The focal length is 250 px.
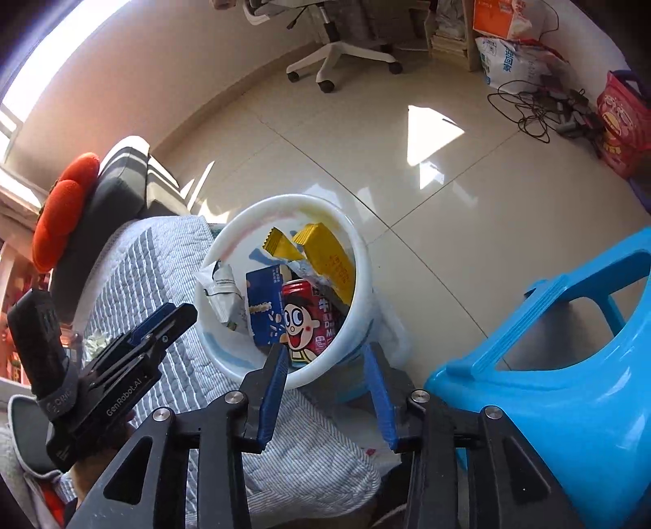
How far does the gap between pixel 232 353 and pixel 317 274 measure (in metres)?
0.122

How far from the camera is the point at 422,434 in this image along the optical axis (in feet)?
0.200

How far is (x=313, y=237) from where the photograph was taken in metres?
0.217

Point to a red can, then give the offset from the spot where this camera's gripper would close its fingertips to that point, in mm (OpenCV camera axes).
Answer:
(307, 322), offset (-19, -2, 110)

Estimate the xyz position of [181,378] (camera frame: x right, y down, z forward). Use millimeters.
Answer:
(-185, 117, 265)

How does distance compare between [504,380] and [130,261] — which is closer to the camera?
[504,380]

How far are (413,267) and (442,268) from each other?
2.37 inches

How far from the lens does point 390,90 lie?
0.719 metres

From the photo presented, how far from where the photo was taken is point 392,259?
0.519 metres

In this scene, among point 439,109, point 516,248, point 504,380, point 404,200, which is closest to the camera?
point 504,380

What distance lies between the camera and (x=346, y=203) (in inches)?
23.73

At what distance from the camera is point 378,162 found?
61.6 centimetres

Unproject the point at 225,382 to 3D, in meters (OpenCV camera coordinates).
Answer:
(-0.111, 0.105, 0.243)

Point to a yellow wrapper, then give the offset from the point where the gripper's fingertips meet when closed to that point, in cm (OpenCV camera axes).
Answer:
(330,261), offset (0.2, -5.9, 10.1)

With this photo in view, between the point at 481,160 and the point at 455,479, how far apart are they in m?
0.726

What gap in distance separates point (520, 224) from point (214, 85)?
1.628 metres

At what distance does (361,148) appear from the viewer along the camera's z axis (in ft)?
2.135

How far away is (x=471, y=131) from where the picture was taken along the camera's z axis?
559 millimetres

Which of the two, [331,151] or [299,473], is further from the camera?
[331,151]

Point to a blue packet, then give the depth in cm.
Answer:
(265, 305), 29.3 cm

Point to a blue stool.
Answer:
[570, 366]
